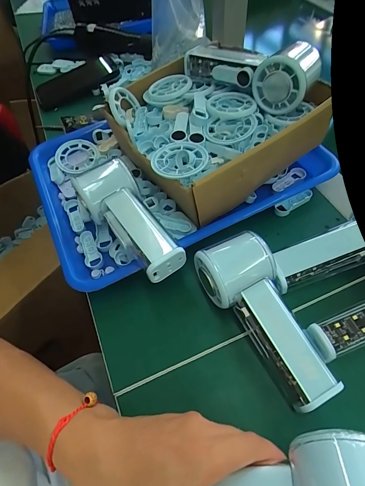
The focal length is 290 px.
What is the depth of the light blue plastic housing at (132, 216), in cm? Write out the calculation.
Edge pixels: (93, 169), (167, 277)
Physical size ≈ 13.6 cm
Apparent size = √((167 - 93)² + (277 - 169)²) = 131 px
Distance from the camera = focal length · physical size / apparent size = 290 · 13.6 / 131 = 30.1 cm
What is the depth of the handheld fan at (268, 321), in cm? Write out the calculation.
Edge pixels: (222, 242), (313, 410)
Physical size ≈ 16.6 cm
Apparent size = √((313 - 222)² + (410 - 242)²) = 191 px
Distance from the camera = focal length · physical size / apparent size = 290 · 16.6 / 191 = 25.2 cm
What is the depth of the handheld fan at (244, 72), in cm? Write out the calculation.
Edge pixels: (184, 73), (321, 68)
Physical size ≈ 15.6 cm
Apparent size = √((321 - 184)² + (73 - 68)²) = 137 px
Distance from the camera = focal length · physical size / apparent size = 290 · 15.6 / 137 = 33.0 cm
